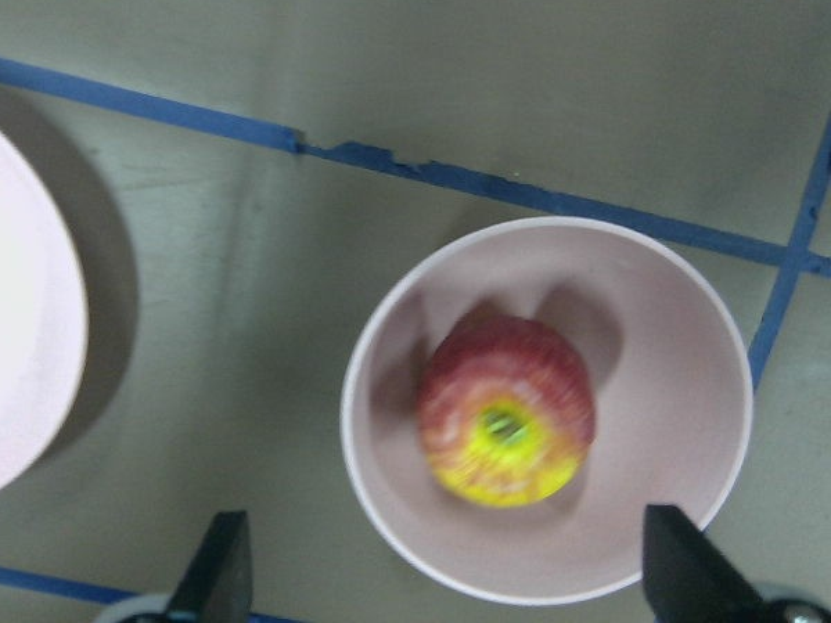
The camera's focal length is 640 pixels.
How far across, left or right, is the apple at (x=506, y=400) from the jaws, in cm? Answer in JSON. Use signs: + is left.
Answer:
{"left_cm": -3.1}
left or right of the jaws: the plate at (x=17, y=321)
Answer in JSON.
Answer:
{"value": "left"}
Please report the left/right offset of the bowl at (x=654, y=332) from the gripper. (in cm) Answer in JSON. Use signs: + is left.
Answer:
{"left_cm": -9.8}
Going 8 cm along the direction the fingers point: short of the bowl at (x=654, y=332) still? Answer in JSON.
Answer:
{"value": true}
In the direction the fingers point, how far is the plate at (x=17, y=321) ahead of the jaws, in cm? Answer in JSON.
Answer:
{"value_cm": 12.6}
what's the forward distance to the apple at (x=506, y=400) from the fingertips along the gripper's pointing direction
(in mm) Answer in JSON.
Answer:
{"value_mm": 85}
